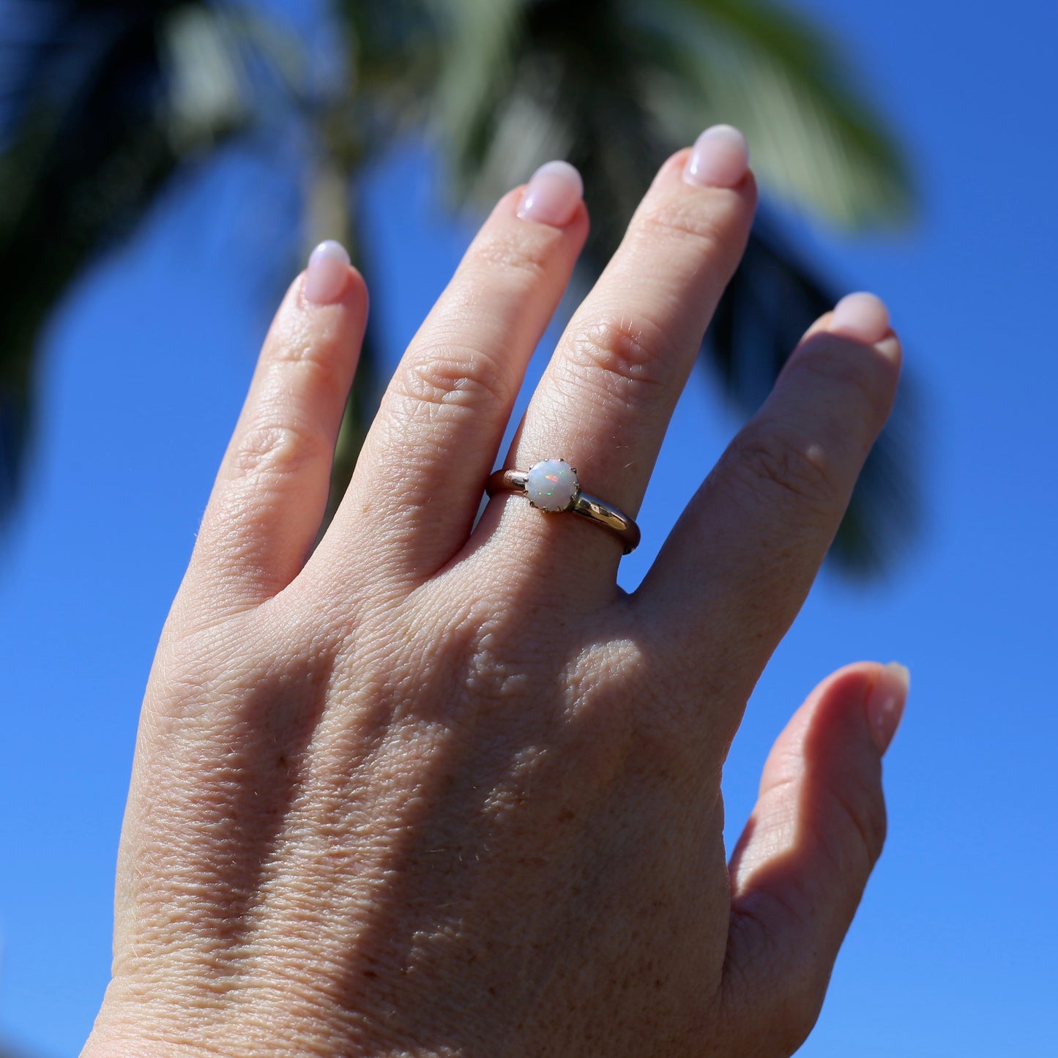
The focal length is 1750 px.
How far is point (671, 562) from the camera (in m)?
0.234
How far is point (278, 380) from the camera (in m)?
0.250
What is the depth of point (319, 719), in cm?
22.0
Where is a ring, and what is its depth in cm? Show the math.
Location: (564, 496)
Edges: (497, 470), (639, 534)
Size in pixels = sqrt((639 - 497)**2 + (534 - 470)**2) = 156 px
Real size ~ 2.0 cm
Depth = focal length * real size / size in pixels = 1750 * 2.0 / 156 = 22.4 cm
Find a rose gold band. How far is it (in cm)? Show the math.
Location: (573, 506)
Edges: (491, 474), (639, 532)
Size in pixels = sqrt((639 - 491)**2 + (532 - 474)**2) = 159 px
Real size ~ 2.1 cm
Depth = focal length * real size / size in pixels = 1750 * 2.1 / 159 = 23.1 cm
